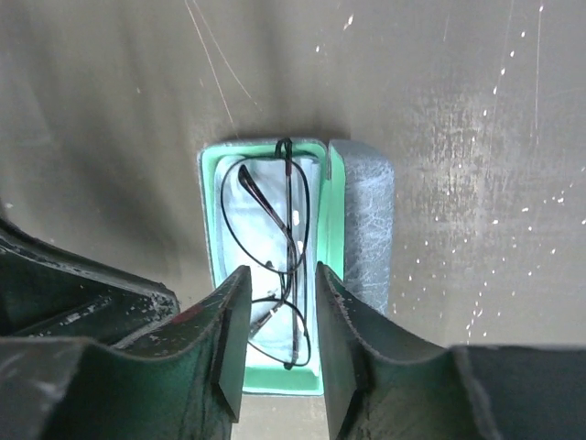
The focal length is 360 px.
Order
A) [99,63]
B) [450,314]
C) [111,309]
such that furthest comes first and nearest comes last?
[450,314], [99,63], [111,309]

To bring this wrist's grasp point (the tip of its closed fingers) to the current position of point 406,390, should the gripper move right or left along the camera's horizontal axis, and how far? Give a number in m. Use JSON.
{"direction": "right", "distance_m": 0.019}

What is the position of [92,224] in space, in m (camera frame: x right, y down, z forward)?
(-0.130, 0.001, 0.230)

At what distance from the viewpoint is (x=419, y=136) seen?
7.33 inches

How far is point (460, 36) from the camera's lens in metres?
0.169

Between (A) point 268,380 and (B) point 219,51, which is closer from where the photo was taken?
(B) point 219,51

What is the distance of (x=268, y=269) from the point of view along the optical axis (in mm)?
210

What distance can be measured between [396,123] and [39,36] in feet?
0.654

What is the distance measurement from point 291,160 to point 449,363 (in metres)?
0.160

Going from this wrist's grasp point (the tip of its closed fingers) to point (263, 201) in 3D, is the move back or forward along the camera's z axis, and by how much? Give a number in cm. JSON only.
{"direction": "forward", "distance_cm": 4.6}

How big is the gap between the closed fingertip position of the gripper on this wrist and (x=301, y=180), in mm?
61

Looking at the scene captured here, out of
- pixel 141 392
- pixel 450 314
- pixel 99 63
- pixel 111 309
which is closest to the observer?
pixel 141 392

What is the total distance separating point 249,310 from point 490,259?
145 mm

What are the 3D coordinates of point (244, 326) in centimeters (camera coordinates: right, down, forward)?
(-1.7, 3.5, 12.2)

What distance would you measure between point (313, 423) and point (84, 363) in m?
0.265

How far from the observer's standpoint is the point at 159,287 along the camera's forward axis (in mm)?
197

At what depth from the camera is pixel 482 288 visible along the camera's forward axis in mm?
209

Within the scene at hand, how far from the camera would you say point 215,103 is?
7.66 inches

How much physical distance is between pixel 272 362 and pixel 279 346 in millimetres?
16

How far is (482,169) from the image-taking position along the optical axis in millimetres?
187

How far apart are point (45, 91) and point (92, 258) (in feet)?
0.345

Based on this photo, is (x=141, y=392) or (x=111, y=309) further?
(x=111, y=309)

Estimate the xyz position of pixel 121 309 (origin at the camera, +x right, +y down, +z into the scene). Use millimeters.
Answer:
(-85, 43, 177)

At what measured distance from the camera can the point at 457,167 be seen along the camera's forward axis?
189mm

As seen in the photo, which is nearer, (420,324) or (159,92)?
(159,92)

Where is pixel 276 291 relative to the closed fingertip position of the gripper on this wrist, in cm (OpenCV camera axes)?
(-0.6, 2.1, 6.6)

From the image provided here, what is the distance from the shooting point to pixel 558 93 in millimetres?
171
